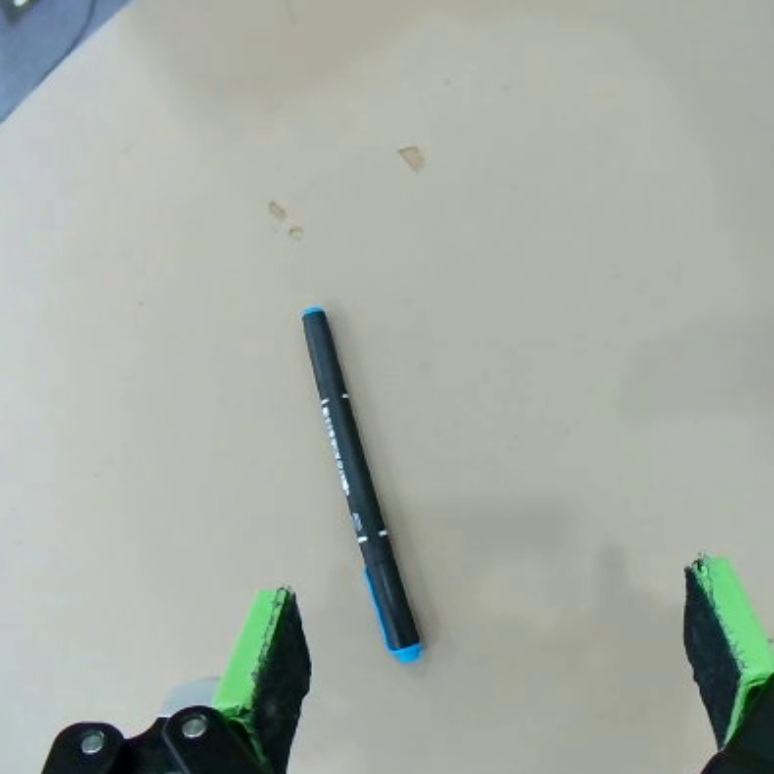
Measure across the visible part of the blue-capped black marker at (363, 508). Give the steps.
Actual span ~ 13.0 cm
Edge pixels: (306, 310), (408, 660)
Span in pixels = sqrt((408 - 306)**2 + (660 - 310)**2) = 365 px
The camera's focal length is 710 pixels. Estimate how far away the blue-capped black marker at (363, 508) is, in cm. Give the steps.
Depth = focal length * actual span / span in pixels = 710 * 13.0 / 365 = 25.3 cm
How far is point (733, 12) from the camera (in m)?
0.248
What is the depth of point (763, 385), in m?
0.233
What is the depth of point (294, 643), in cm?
13.4
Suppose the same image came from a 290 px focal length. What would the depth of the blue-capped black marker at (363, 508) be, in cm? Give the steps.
Depth = focal length * actual span / span in pixels = 290 * 13.0 / 365 = 10.3 cm
